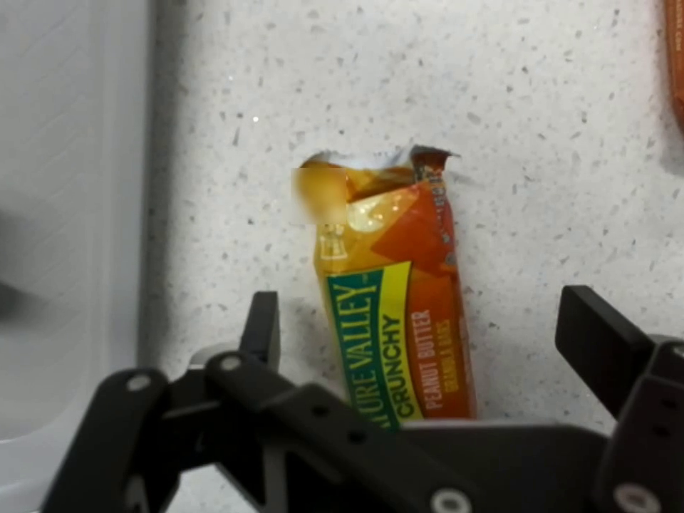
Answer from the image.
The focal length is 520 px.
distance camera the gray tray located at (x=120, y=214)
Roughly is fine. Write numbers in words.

one hundred forty-four millimetres

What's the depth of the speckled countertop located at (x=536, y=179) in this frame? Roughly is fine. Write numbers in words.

one hundred seventy-two millimetres

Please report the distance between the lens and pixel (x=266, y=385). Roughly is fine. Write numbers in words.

one hundred two millimetres

